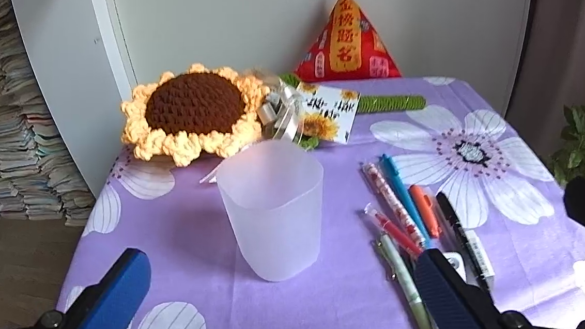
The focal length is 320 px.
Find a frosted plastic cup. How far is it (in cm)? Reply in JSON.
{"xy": [269, 184], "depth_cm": 22.9}
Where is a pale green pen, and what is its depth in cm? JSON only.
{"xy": [387, 249], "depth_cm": 26.4}
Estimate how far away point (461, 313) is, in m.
0.074
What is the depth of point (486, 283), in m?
0.215
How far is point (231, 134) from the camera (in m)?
0.381
